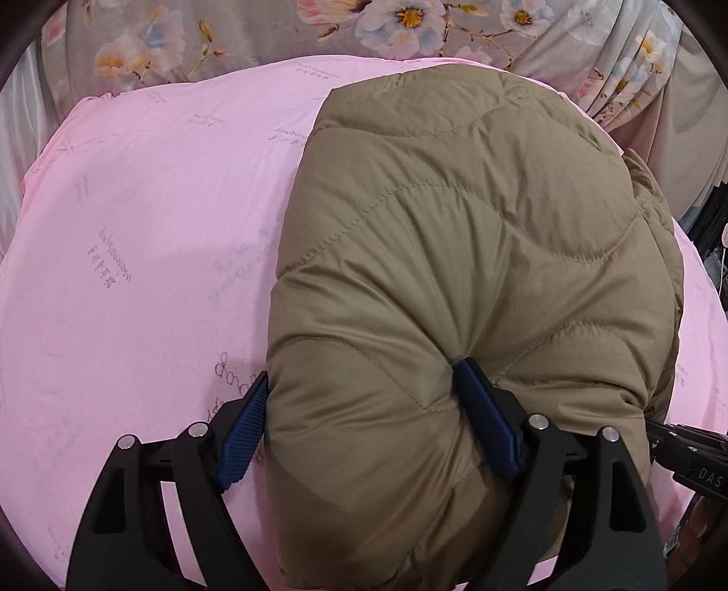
the tan quilted puffer jacket at (455, 254) depth	0.102 m
direct distance the spot at pixel (442, 515)–the tan quilted puffer jacket at (455, 254)	0.092 m
the spot at pixel (272, 84) depth from viewpoint	0.385 m
the spot at pixel (527, 356) camera depth	0.098 m
the pink sheet at (136, 254) distance from viewpoint	0.173 m
the spot at pixel (124, 299) depth	0.150 m
depth at the spot at pixel (224, 405)	0.085 m
